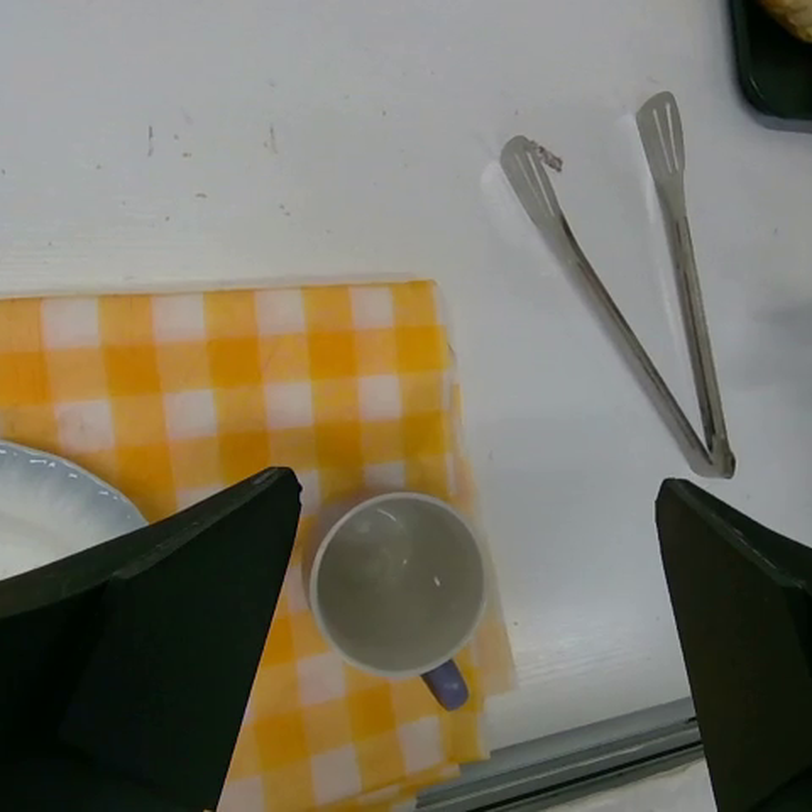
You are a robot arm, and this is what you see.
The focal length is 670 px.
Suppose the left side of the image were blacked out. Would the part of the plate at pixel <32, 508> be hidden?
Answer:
yes
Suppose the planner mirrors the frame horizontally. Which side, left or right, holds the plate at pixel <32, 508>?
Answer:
right
